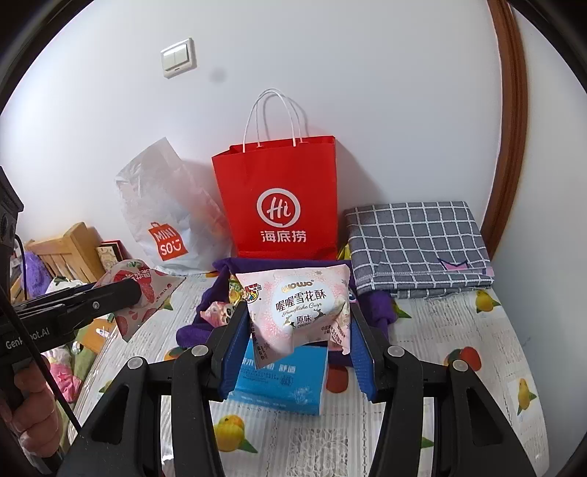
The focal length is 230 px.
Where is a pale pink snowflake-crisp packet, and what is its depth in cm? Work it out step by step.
Location: (296, 307)
Endpoints: (251, 320), (349, 304)
Span in the image = sqrt((349 - 251)^2 + (320 - 304)^2) = 99 px
Actual span ≈ 4.8 cm
Depth = focal length * actual span / span in the image = 230 * 4.8 / 99 = 11.2 cm
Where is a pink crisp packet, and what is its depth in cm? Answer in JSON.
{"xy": [157, 285], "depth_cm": 14.6}
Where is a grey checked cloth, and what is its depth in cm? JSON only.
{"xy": [412, 249], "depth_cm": 43.9}
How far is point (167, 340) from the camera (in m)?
0.37
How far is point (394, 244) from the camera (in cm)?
45.3
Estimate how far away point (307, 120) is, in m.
0.42
